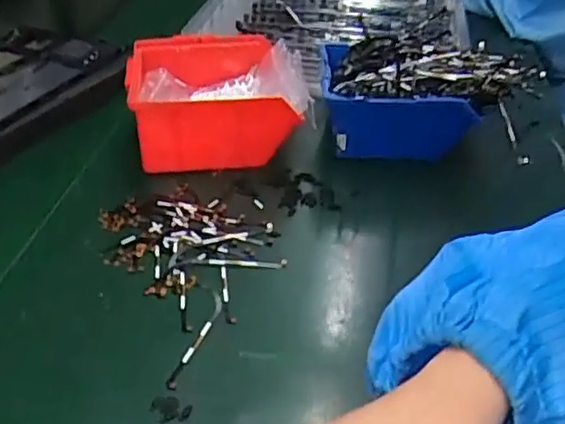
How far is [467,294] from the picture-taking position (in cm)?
25.5

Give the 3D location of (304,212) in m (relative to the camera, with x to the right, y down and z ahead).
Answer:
(0.016, 0.000, 0.481)

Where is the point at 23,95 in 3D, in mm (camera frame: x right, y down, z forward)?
(-238, -107, 592)

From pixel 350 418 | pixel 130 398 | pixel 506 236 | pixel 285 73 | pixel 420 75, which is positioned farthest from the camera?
pixel 285 73

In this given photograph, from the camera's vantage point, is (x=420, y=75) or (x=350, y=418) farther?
(x=420, y=75)

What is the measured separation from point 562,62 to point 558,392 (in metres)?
0.623

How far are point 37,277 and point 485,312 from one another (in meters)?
0.294

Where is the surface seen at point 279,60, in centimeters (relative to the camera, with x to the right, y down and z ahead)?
(-0.3, -13.2, 56.8)

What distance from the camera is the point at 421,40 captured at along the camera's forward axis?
571mm

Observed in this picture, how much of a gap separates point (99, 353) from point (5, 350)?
56 millimetres

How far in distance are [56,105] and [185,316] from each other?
281 millimetres

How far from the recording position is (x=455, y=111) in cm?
49.6

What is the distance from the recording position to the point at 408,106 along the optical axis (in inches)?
19.49

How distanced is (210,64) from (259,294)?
254 millimetres

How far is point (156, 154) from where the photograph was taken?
1.665 ft

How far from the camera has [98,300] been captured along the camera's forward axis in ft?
1.349

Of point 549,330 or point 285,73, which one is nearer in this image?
point 549,330

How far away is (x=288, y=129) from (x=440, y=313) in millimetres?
276

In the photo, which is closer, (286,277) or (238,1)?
(286,277)

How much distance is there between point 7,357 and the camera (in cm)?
37.4

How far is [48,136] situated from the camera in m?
0.566

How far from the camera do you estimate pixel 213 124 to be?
49.5 centimetres

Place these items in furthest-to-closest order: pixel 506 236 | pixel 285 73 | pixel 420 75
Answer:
pixel 285 73 → pixel 420 75 → pixel 506 236
